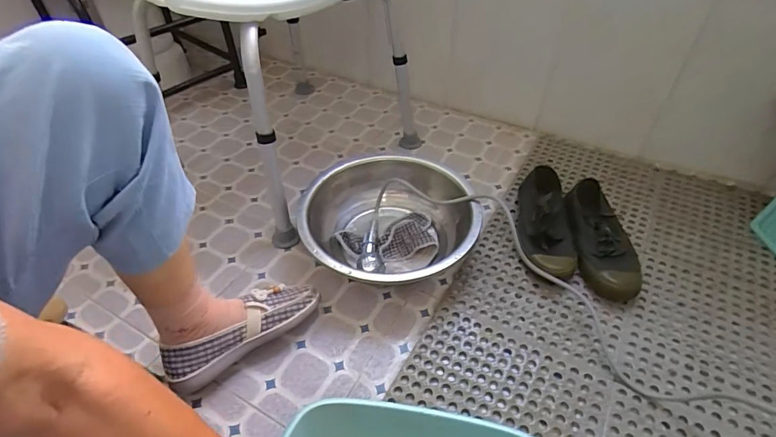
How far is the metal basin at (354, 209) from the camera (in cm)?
80.8
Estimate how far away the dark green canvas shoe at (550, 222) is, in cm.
81.4
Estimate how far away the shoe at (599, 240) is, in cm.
79.4
